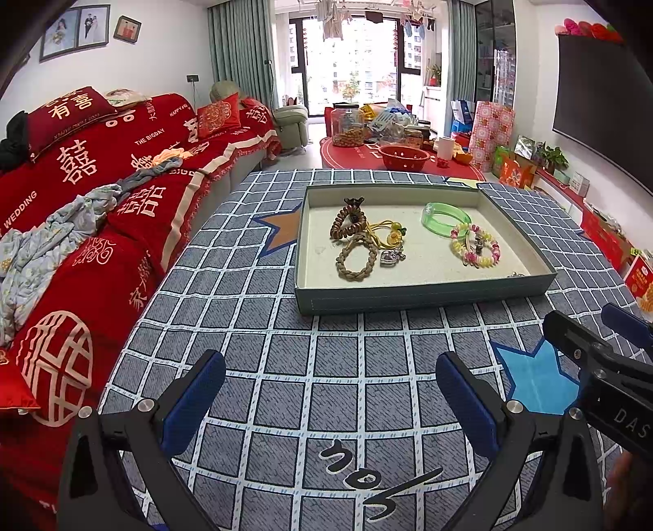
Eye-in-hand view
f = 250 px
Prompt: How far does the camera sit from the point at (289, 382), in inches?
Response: Approximately 7.0 in.

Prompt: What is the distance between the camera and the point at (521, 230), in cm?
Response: 26.2 cm, roughly.

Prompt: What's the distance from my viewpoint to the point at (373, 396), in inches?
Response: It's 6.6 in away.

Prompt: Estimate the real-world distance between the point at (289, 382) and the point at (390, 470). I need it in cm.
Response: Close to 9.9 cm.

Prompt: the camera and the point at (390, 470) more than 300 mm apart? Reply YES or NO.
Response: NO

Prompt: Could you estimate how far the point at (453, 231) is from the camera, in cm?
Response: It's about 27.9 cm away.

